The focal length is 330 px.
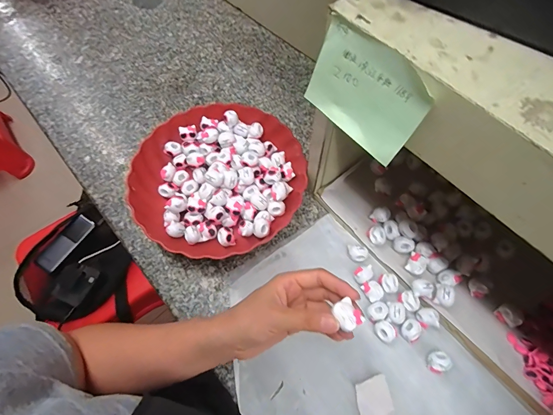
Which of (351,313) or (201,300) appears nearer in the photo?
(351,313)

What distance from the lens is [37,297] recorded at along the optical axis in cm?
68.0

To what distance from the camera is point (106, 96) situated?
59.1 cm

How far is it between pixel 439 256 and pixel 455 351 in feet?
0.38

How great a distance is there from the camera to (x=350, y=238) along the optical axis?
45.0 centimetres

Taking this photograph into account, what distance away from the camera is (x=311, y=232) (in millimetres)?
452

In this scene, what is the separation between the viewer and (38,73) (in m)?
0.63

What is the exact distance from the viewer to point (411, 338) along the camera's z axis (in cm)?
38.2

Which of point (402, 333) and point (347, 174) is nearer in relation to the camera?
point (402, 333)

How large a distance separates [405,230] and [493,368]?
0.17m

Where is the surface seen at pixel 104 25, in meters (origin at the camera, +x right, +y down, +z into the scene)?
(-0.365, -0.385, 0.689)

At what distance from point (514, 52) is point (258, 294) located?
0.867 feet

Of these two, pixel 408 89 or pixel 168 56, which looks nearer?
pixel 408 89

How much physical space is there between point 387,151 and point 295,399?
11.45 inches

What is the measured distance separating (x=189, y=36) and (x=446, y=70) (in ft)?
1.96

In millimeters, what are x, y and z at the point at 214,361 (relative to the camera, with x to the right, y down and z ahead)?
(-59, 146, 310)

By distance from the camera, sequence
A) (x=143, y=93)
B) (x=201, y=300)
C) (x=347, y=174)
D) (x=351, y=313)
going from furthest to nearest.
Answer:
(x=143, y=93), (x=347, y=174), (x=201, y=300), (x=351, y=313)

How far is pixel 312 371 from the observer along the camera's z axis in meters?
0.37

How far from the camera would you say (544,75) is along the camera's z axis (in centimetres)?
20.1

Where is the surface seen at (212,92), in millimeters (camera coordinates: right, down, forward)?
(-116, -207, 587)

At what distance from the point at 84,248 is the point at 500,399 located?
0.76 meters

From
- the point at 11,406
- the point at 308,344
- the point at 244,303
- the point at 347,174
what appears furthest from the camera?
the point at 347,174

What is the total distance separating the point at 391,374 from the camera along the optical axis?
37.2cm
